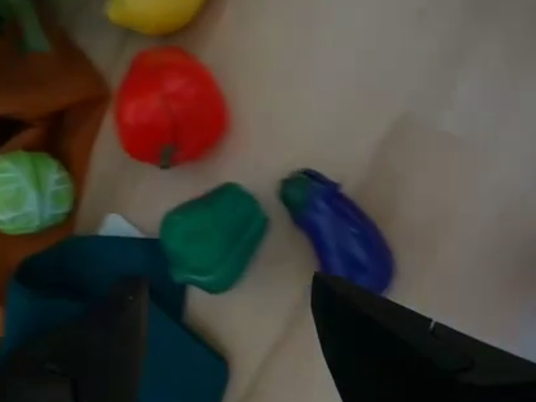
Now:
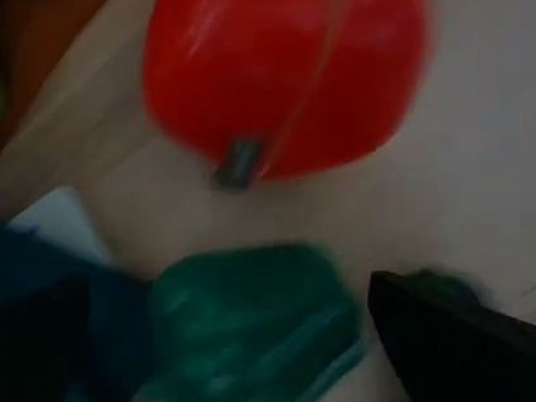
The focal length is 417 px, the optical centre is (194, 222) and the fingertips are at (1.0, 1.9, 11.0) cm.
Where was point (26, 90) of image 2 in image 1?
[81, 173]
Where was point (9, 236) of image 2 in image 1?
[96, 238]
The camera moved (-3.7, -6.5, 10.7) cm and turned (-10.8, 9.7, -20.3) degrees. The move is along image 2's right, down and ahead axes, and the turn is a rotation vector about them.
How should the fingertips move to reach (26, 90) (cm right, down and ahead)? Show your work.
In image 1: (81, 173)
Lens distortion: small
With the camera's turn undone = (81, 173) rotated by (10.8, -9.7, 20.3) degrees = (36, 32)
Parallax in y = 32 - 90 = -58 px
Pixels from centre = 32 - 222 = -190 px
Depth = (focal length * move down - pixels from centre * move ahead) / parallax = (417 * (-6.5) - (-190) * 10.7) / (-58) = (-2710.5 - (-2033)) / (-58) = -677.5 / (-58) = 11.7 cm
Right of the camera = (x - centre x) * depth / focal length = (26 - 194) * 11.7 / 417 = -4.7 cm
Down from the camera = (y - centre y) * depth / focal length = (90 - 222) * 11.7 / 417 = -3.7 cm
Offset = (right, down, depth) - fingertips = (-4.7, -3.7, 11.7) - (1.0, 1.9, 11.0) = (-5.7, -5.6, 0.7) cm
Between the fingers? no
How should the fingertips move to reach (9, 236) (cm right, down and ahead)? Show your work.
In image 1: (96, 238)
Lens distortion: small
With the camera's turn undone = (96, 238) rotated by (10.8, -9.7, 20.3) degrees = (31, 108)
Parallax in y = 108 - 236 = -128 px
Pixels from centre = 108 - 222 = -114 px
Depth = (focal length * move down - pixels from centre * move ahead) / parallax = (417 * (-6.5) - (-114) * 10.7) / (-128) = (-2710.5 - (-1219.8)) / (-128) = -1490.7 / (-128) = 11.6 cm
Right of the camera = (x - centre x) * depth / focal length = (9 - 194) * 11.6 / 417 = -5.1 cm
Down from the camera = (y - centre y) * depth / focal length = (236 - 222) * 11.6 / 417 = 0.4 cm
Offset = (right, down, depth) - fingertips = (-5.1, 0.4, 11.6) - (1.0, 1.9, 11.0) = (-6.1, -1.5, 0.6) cm
Between the fingers? no
